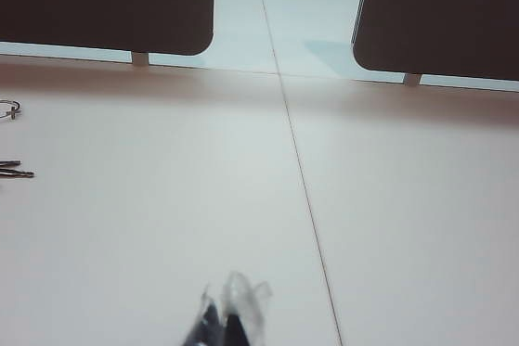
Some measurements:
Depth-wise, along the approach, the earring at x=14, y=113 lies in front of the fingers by 13.9 inches.
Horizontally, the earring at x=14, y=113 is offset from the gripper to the left.
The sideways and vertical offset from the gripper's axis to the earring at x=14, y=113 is 10.2 inches left and 4.1 inches down.
